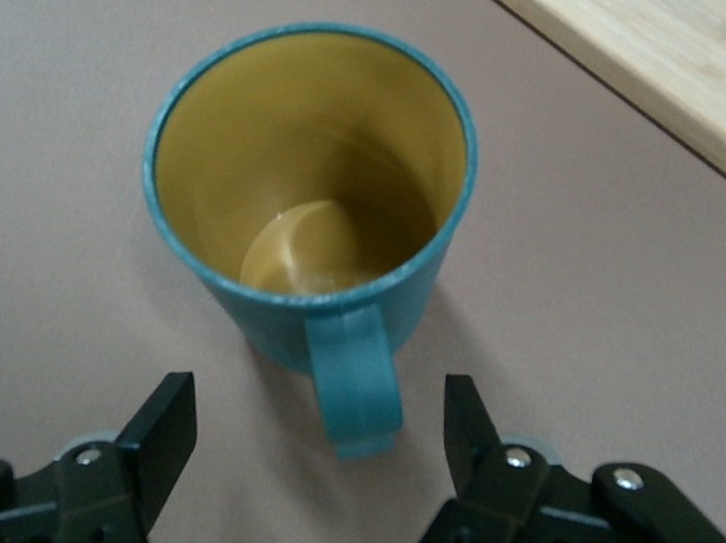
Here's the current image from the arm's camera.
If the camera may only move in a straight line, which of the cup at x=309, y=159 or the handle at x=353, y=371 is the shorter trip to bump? the handle
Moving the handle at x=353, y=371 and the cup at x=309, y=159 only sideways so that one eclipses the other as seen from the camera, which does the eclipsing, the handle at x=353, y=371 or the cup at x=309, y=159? the handle
